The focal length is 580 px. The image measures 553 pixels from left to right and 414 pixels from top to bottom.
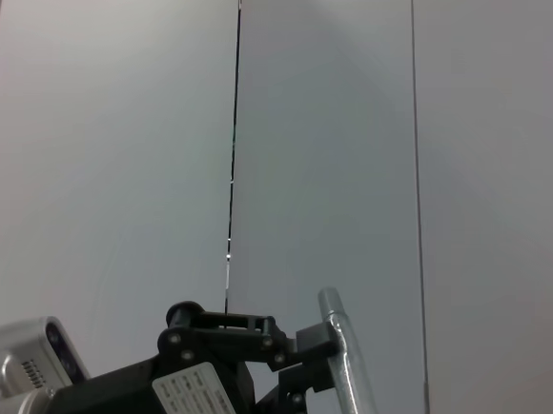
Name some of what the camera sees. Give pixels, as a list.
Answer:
- knife (349, 381)

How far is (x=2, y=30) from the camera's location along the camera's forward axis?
2.754 feet

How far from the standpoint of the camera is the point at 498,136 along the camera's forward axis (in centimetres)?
61.3

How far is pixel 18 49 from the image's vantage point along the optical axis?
2.777 ft

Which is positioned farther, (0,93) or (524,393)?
(0,93)

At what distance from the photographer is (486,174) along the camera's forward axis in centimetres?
61.5

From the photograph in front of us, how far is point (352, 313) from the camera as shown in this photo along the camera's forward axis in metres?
0.732

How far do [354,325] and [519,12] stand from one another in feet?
1.325

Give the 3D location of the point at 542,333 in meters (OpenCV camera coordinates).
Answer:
(0.246, 0.117, 0.538)

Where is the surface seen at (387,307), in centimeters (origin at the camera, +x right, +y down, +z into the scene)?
(13.2, 12.0, 68.8)

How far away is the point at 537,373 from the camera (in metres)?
0.535

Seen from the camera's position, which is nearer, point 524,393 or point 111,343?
point 524,393

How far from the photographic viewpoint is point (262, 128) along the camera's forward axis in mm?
972

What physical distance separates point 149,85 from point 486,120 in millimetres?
559

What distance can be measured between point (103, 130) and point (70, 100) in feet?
0.211

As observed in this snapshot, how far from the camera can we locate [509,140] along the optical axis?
60.0 cm

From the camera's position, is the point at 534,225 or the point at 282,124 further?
the point at 282,124

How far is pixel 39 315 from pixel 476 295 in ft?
1.853
